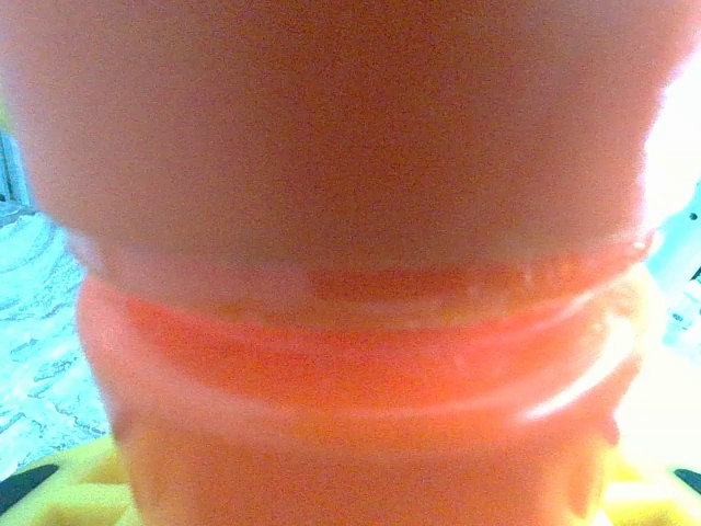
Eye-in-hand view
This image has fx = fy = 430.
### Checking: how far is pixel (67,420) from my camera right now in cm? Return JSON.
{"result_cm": 37}

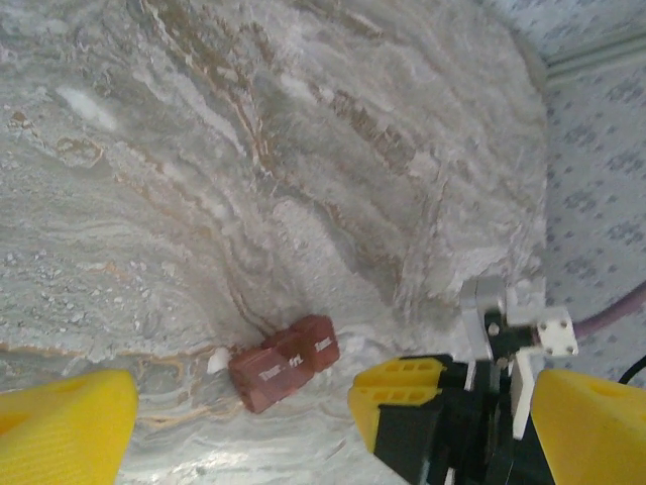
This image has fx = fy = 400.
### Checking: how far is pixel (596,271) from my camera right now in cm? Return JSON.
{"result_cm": 67}

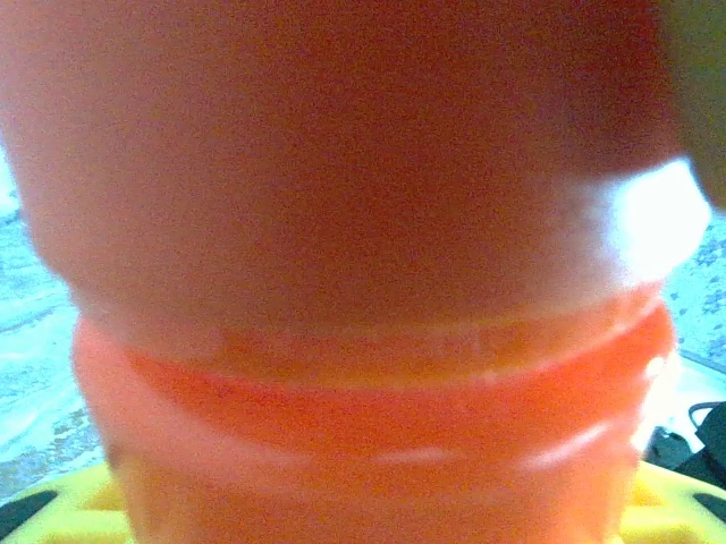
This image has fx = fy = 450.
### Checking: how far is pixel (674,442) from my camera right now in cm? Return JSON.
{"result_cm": 51}

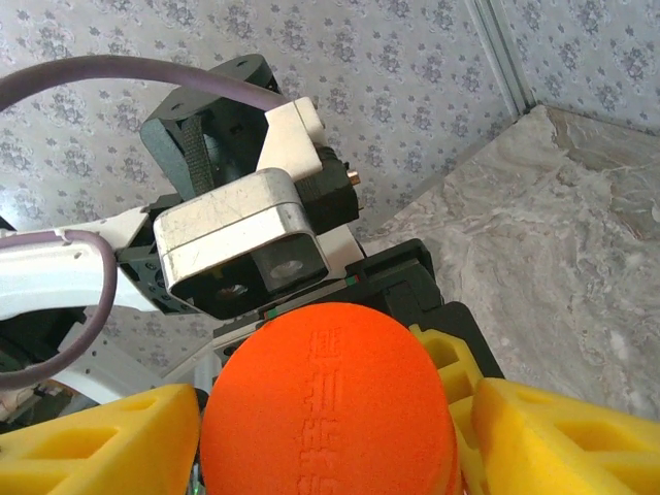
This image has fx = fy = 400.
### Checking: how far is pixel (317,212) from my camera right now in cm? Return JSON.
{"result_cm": 12}

